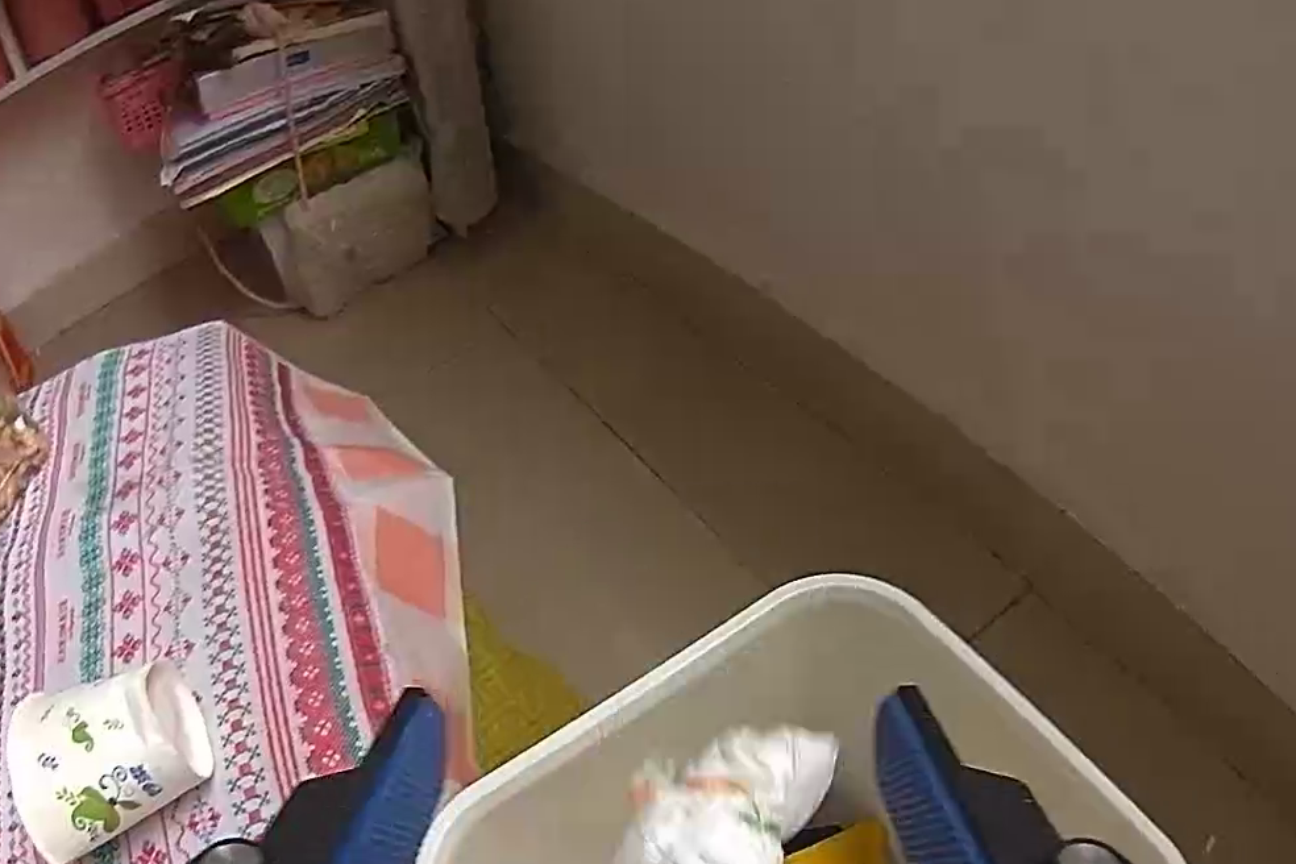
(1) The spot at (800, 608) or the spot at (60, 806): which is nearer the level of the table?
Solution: the spot at (800, 608)
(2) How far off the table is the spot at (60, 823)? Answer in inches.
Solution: approximately 1.6 inches
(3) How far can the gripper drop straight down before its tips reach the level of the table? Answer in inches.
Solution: approximately 6.3 inches
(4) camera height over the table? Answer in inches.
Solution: approximately 11.1 inches
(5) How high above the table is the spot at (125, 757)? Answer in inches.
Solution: approximately 1.7 inches
